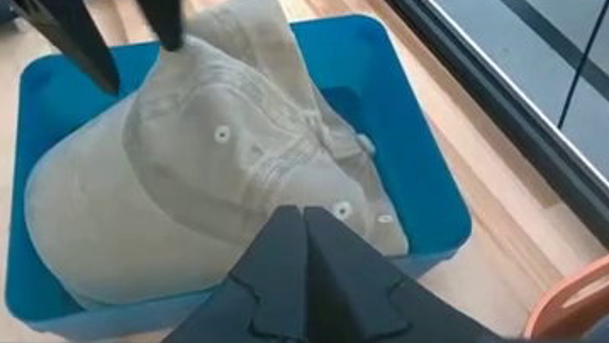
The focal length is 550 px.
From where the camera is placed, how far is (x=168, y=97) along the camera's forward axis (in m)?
0.277

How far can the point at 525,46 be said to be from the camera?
1674 mm

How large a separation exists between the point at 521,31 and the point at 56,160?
5.425 ft

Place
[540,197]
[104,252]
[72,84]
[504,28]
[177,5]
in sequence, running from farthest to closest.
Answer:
[504,28] → [540,197] → [72,84] → [104,252] → [177,5]

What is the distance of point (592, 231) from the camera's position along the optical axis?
40.0 cm

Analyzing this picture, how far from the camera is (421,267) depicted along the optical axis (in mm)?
327

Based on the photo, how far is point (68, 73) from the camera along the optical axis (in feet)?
1.198

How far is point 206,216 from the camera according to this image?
0.273 metres

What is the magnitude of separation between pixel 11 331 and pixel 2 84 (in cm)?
20.8

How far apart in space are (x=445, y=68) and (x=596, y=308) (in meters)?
0.232

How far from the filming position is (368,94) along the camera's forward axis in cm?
43.1

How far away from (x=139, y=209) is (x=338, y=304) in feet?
0.784

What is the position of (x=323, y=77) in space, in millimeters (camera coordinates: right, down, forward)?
(14, -76, 440)

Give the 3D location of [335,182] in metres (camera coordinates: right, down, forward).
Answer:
(0.013, 0.005, 0.250)

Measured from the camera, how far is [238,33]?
320 millimetres

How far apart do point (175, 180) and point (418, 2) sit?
316mm

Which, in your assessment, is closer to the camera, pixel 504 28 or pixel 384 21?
pixel 384 21

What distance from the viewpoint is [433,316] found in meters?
0.067

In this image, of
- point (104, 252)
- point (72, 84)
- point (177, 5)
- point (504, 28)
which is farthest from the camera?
point (504, 28)

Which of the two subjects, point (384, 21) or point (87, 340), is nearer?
point (87, 340)

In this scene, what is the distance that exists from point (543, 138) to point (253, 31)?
0.776ft

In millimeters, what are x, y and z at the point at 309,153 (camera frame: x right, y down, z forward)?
(2, -9, 270)

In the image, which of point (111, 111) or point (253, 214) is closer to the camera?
point (253, 214)
